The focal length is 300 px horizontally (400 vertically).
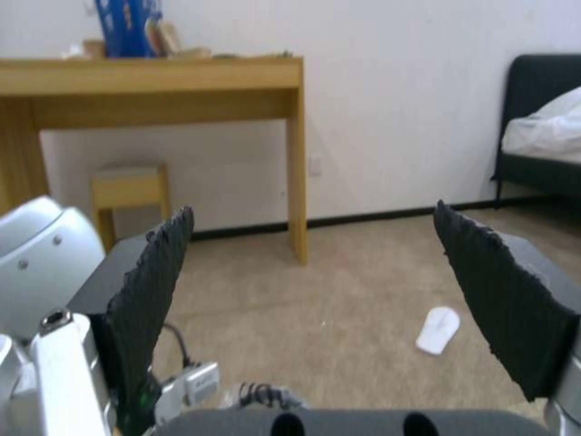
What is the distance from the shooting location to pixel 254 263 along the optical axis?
5.405 ft

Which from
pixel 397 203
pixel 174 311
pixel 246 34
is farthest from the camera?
pixel 397 203

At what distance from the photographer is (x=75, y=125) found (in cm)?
157.1

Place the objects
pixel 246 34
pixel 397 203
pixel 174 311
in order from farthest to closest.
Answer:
1. pixel 397 203
2. pixel 246 34
3. pixel 174 311

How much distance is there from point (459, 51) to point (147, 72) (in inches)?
79.58

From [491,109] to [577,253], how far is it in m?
0.975

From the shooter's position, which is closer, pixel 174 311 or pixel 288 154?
pixel 174 311

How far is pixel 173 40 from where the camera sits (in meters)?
1.431

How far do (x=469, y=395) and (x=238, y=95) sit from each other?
150.5 centimetres

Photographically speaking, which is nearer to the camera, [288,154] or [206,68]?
[206,68]

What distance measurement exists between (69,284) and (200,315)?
1.013m

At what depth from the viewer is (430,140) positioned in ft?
7.027

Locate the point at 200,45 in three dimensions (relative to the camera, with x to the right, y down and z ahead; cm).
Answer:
(-53.4, -76.8, 173.8)

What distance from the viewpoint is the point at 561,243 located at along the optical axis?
1694mm

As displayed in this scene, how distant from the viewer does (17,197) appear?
1.346 m

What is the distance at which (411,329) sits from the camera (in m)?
1.122

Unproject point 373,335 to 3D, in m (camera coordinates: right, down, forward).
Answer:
(0.312, 0.327, 1.103)

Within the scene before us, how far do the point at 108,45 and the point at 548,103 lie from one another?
288.5cm

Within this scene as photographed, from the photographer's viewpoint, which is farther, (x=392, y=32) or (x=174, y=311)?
(x=392, y=32)

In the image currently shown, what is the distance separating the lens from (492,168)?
2276 mm

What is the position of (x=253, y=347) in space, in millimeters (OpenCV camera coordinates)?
(-131, 348, 1059)

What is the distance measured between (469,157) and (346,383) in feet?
6.269

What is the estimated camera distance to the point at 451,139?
217.3 cm
